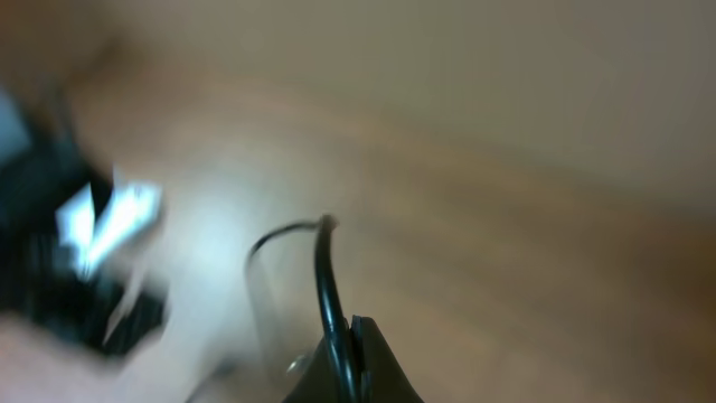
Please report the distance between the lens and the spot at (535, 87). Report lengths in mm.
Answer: 510
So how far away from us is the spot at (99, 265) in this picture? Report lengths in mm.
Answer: 277
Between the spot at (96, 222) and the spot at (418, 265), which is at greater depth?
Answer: spot at (418, 265)
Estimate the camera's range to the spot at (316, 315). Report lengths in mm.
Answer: 508
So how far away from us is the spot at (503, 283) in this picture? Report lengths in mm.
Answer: 516
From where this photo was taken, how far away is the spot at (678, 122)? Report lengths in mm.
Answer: 459
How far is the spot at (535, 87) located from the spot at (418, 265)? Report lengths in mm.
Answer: 303
